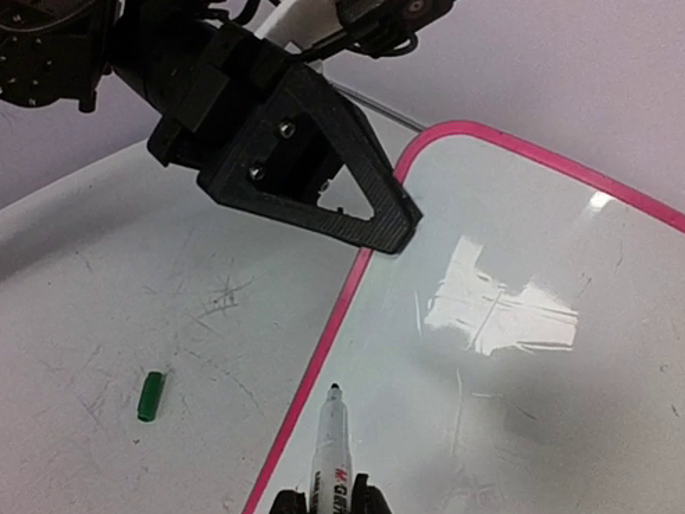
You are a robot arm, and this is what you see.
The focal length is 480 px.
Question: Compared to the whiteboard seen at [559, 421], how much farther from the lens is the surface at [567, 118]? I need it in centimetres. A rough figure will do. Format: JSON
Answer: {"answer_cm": 35}

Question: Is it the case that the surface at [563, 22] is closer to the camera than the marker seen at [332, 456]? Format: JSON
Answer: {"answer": false}

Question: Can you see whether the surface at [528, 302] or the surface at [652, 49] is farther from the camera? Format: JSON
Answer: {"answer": "surface at [652, 49]"}

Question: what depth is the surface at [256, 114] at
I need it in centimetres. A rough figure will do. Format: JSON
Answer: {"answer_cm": 18}

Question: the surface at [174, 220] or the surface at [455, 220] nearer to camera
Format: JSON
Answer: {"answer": "surface at [455, 220]"}

